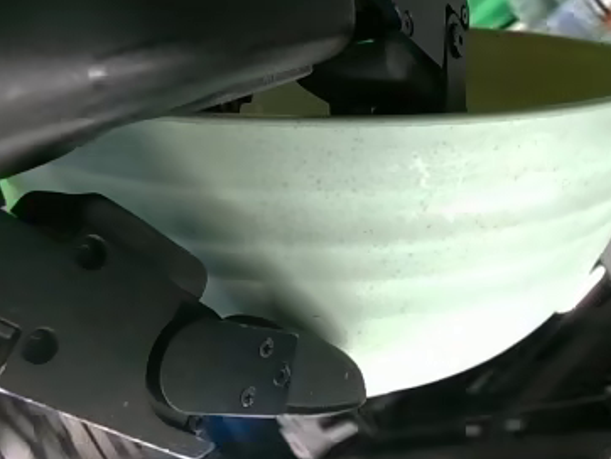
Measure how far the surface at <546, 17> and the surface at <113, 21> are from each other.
832 mm
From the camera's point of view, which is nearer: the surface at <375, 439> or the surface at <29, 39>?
The surface at <29, 39>
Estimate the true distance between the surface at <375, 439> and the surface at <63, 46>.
5725 mm
